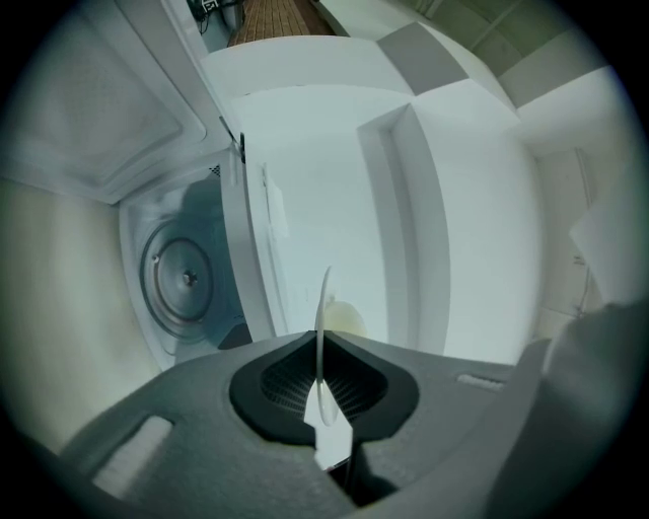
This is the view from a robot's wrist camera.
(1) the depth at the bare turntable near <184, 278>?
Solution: Roughly 25 centimeters from the viewpoint.
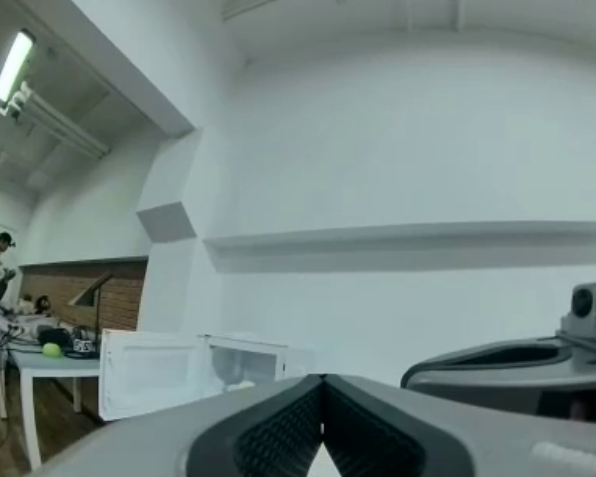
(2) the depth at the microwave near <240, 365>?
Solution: Roughly 98 centimeters from the viewpoint.
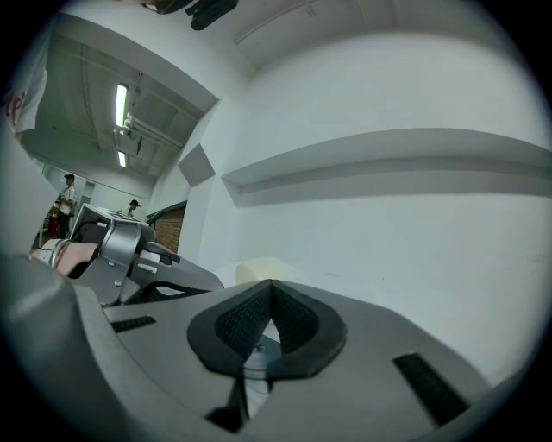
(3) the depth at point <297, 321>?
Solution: Roughly 7 centimeters from the viewpoint.
